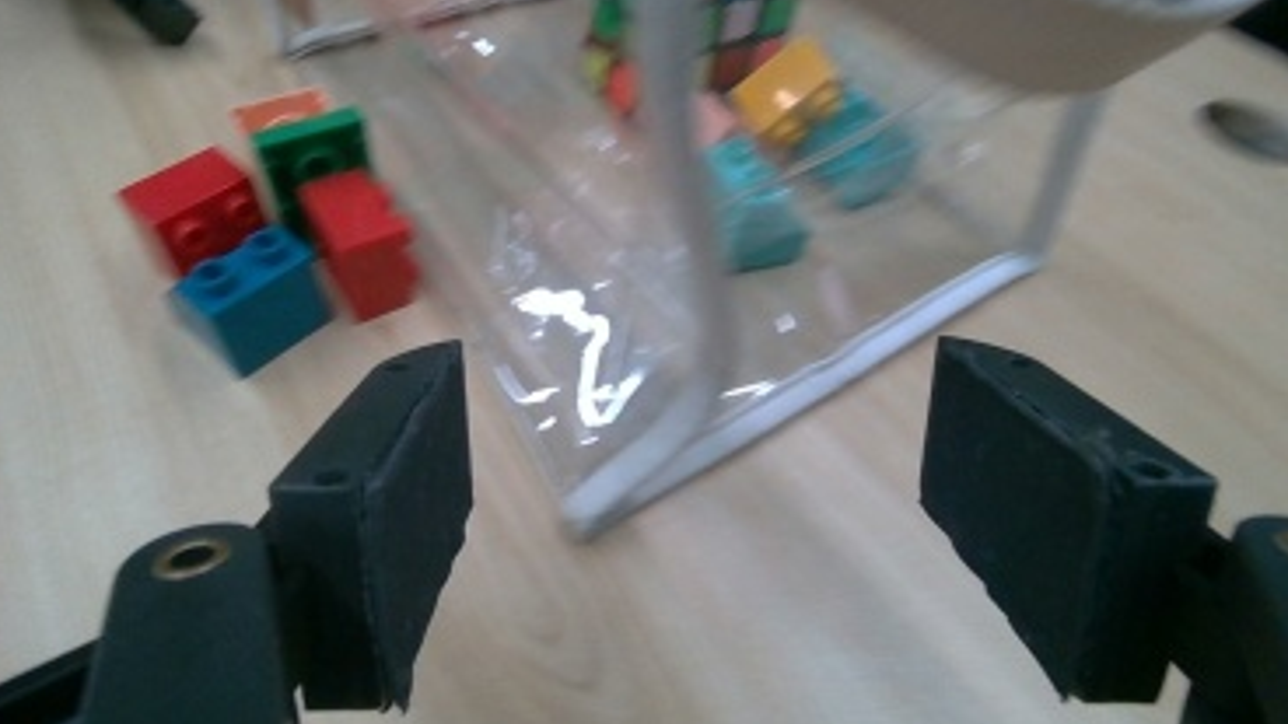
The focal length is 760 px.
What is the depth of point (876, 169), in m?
0.28
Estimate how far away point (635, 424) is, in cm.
22.0
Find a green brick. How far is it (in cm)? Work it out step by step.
Location: (309, 148)
Opposite edges: (271, 188), (364, 157)
Size in the image = sqrt((364 - 271)^2 + (188 - 157)^2) = 98 px
Physical size ≈ 2.8 cm
Depth = focal length * physical size / size in the image = 760 * 2.8 / 98 = 21.7 cm
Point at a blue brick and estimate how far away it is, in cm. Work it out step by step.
Location: (250, 302)
Opposite edges: (201, 335), (308, 263)
Size in the image = sqrt((308 - 201)^2 + (335 - 263)^2) = 129 px
Physical size ≈ 3.3 cm
Depth = focal length * physical size / size in the image = 760 * 3.3 / 129 = 19.4 cm
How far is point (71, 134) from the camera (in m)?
0.27
